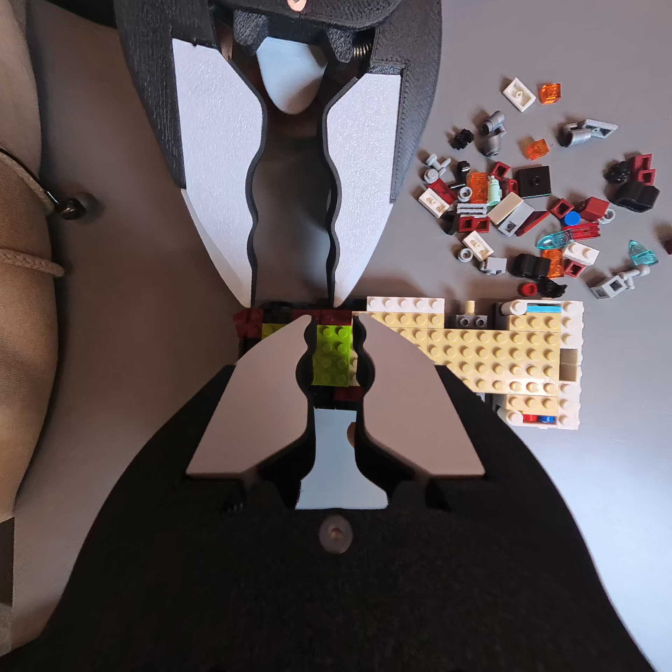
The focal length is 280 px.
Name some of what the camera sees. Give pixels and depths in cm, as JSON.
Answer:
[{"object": "lime-green plates", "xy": [332, 354], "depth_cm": 14.9}]

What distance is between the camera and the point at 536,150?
0.157 metres

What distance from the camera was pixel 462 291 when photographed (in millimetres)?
165

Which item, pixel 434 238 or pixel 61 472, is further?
pixel 61 472

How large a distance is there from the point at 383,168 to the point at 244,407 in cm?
10.2

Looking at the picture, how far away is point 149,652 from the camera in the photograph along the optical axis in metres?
0.038

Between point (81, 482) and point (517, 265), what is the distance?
1.006 feet

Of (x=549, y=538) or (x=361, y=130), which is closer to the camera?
(x=549, y=538)

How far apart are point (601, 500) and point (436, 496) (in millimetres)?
167

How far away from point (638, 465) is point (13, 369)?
1.154 feet

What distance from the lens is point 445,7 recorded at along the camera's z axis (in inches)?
6.49

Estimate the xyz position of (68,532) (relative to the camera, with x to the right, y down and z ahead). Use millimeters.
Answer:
(-181, 133, 191)

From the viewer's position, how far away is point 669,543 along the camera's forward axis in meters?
0.152

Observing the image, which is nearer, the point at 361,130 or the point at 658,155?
the point at 361,130

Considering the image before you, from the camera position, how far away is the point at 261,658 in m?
0.037

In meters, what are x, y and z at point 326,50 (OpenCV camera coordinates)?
(-0.003, -0.097, 0.095)

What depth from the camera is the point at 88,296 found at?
7.47 inches

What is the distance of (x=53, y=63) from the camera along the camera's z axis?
0.192 metres
